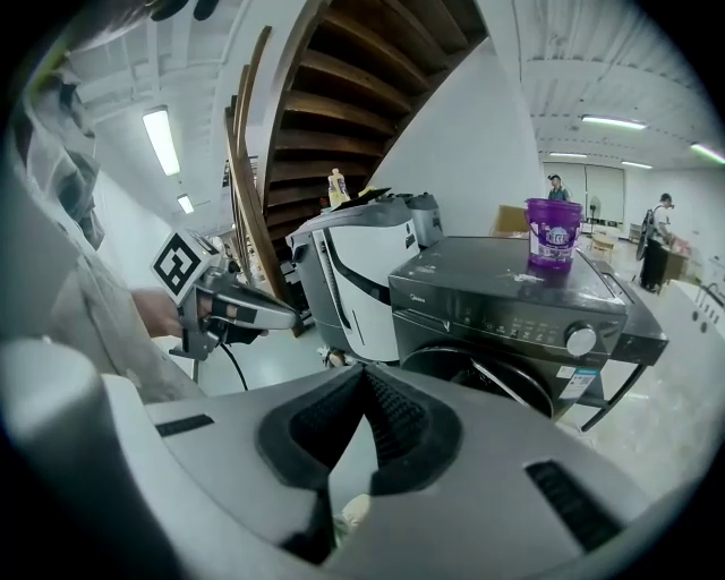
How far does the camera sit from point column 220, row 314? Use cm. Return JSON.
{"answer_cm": 16.8}

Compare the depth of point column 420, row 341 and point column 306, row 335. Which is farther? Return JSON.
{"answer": "point column 306, row 335"}

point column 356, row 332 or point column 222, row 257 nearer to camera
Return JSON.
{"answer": "point column 222, row 257"}

